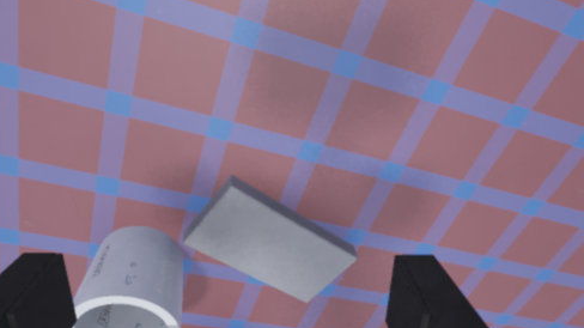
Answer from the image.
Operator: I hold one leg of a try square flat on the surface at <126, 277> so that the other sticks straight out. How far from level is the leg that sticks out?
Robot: Approx. 3 deg.
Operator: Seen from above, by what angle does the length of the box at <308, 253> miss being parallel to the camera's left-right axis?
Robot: Approx. 39 deg.
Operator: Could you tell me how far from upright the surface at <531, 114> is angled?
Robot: Approx. 90 deg.
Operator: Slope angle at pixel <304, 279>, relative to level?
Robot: Approx. 0 deg.
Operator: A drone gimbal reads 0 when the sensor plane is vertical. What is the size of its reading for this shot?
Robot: Approx. 58 deg.
